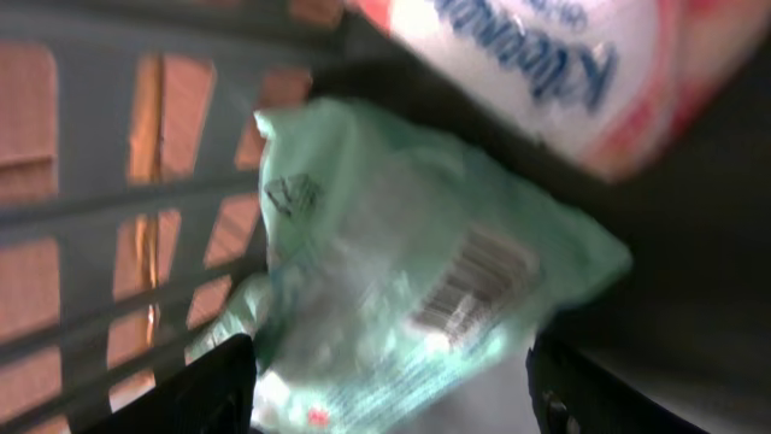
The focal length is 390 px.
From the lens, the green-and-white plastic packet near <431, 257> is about 8 centimeters away.
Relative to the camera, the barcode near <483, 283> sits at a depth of 8 centimeters.
